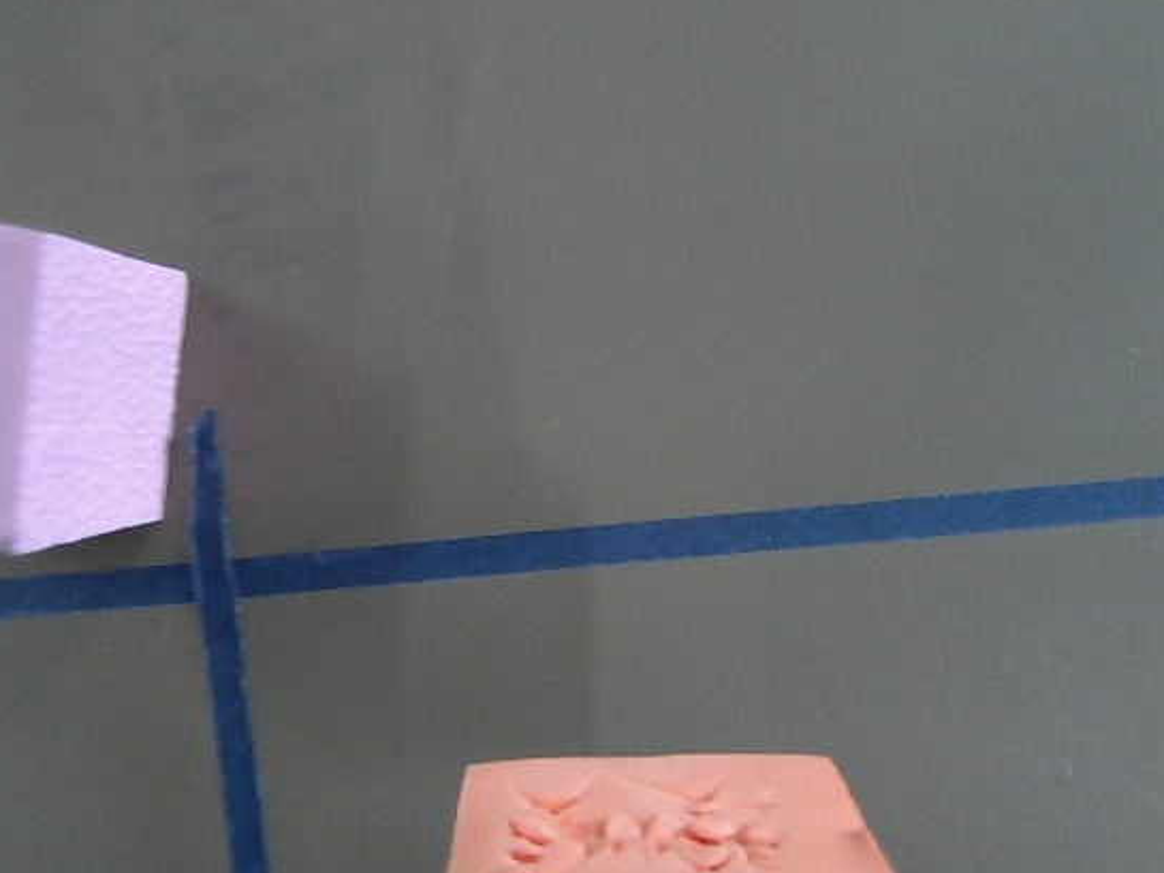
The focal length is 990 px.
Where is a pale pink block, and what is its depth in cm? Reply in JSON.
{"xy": [45, 336], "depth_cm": 18.0}
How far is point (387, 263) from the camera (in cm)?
23.7
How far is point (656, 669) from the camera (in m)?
0.24
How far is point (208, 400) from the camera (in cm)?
23.8
